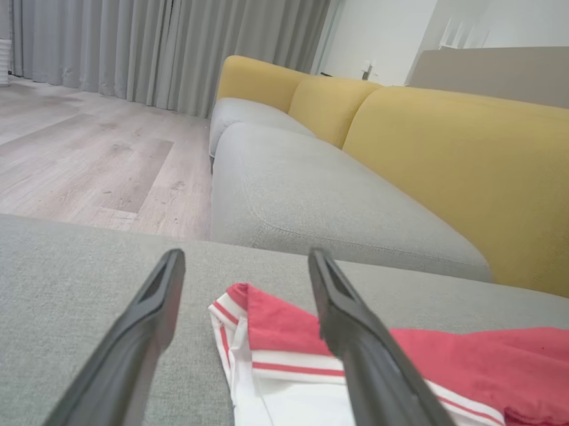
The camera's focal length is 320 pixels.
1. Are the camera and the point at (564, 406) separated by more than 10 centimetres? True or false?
true
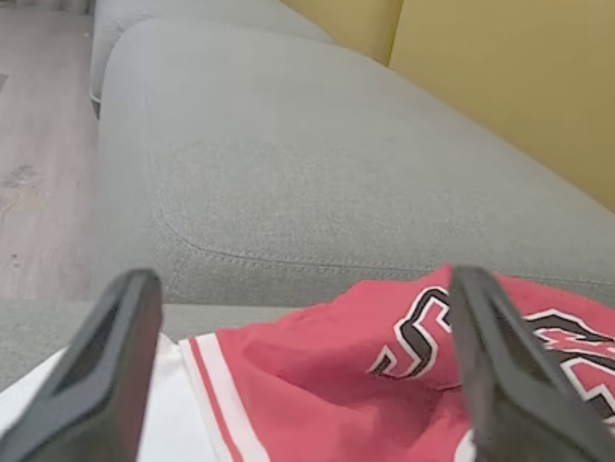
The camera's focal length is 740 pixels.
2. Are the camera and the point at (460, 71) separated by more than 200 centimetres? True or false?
false
